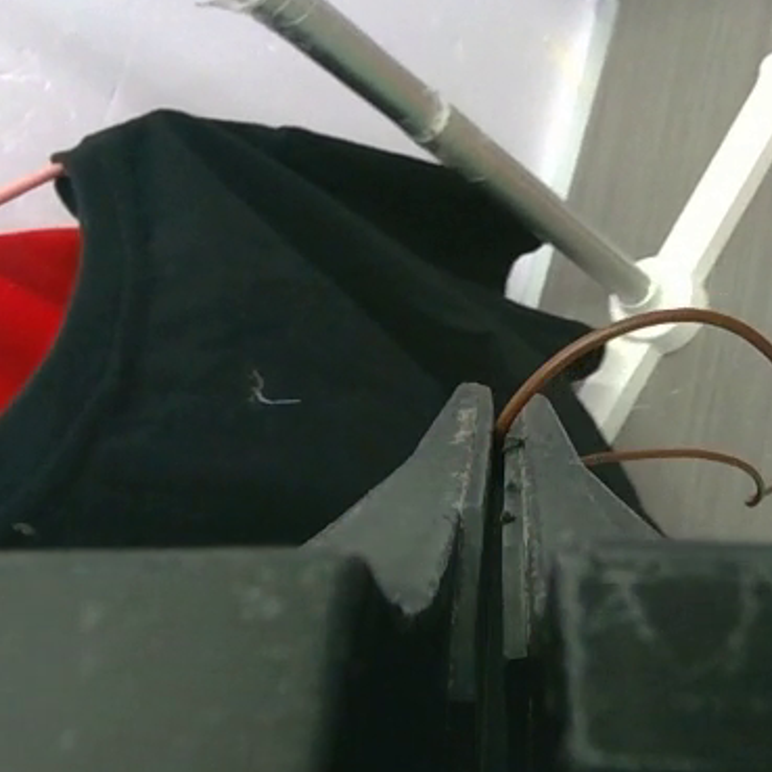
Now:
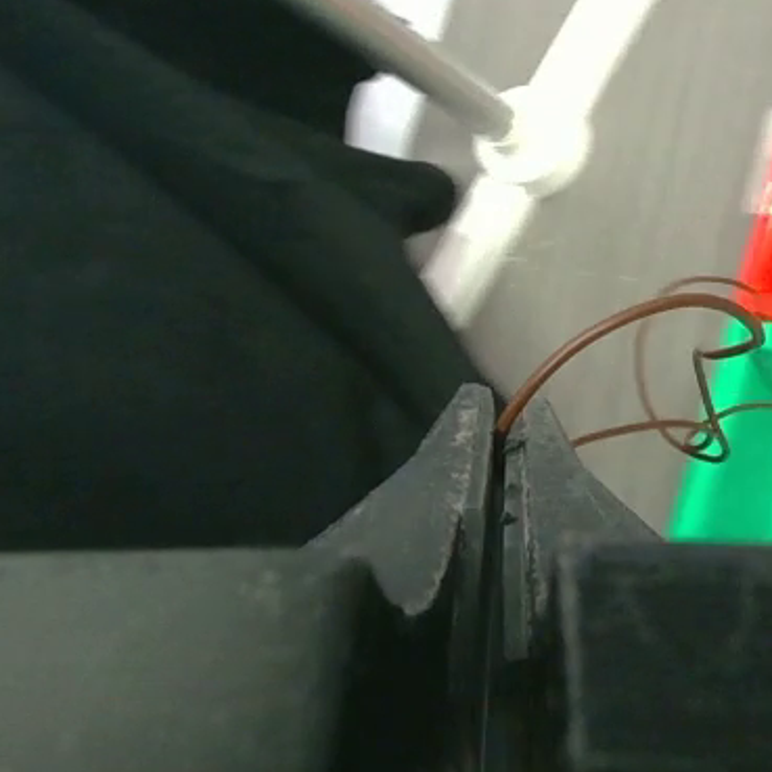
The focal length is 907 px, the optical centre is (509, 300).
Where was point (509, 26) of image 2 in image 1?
[627, 206]
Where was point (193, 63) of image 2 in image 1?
[407, 238]
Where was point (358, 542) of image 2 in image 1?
on the gripper
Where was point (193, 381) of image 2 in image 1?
hidden
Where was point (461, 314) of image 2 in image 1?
hidden
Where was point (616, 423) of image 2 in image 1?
hidden
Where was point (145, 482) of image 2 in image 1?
hidden
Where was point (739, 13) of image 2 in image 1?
out of view
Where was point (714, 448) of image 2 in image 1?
out of view
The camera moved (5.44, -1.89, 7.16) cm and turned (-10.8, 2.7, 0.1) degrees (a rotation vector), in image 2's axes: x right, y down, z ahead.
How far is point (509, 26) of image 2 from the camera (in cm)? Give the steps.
In image 1: (627, 206)
Lens distortion: small
Corrected for the turn = (627, 206) rotated by (10.8, -2.7, -0.1) degrees = (587, 28)
Disparity in x = 587 - 509 = 78 px
Pixels from centre = 587 - 509 = 78 px
Depth = (focal length × move right - pixels from centre × move ahead) / disparity = (907 × 5.44 - 78 × 7.16) / 78 = (4934.08 - 558.48) / 78 = 4375.6 / 78 = 56.1 cm
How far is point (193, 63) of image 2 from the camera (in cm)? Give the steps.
In image 1: (407, 238)
Lens distortion: small
Corrected for the turn = (407, 238) rotated by (10.8, -2.7, -0.1) degrees = (359, 61)
Disparity in x = 359 - 193 = 166 px
Pixels from centre = 359 - 509 = -150 px
Depth = (focal length × move right - pixels from centre × move ahead) / disparity = (907 × 5.44 - (-150) × 7.16) / 166 = (4934.08 - (-1074)) / 166 = 6008.08 / 166 = 36.2 cm
